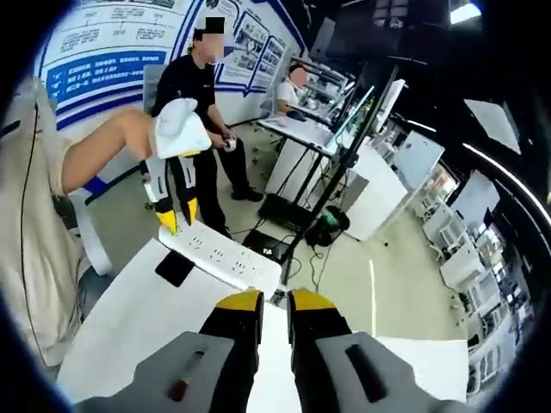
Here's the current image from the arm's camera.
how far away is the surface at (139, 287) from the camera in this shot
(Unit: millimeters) 195 millimeters.
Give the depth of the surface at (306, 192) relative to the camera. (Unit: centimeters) 168.2 centimeters.
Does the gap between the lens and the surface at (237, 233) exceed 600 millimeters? Yes.
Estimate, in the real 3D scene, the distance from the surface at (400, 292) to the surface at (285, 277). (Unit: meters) 1.384 meters.
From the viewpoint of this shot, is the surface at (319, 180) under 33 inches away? No.
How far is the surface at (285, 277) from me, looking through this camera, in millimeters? 1110 millimeters.
